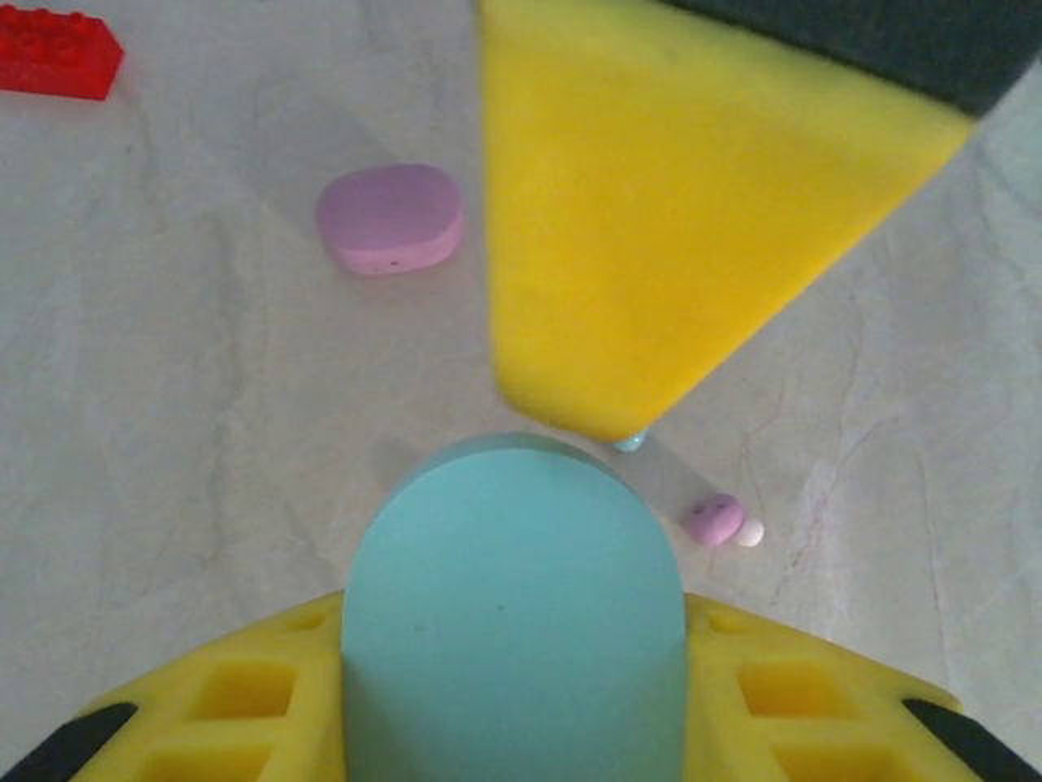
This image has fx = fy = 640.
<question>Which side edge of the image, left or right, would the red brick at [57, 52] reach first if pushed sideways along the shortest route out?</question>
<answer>Left</answer>
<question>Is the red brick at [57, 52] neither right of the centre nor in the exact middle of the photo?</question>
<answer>Yes</answer>
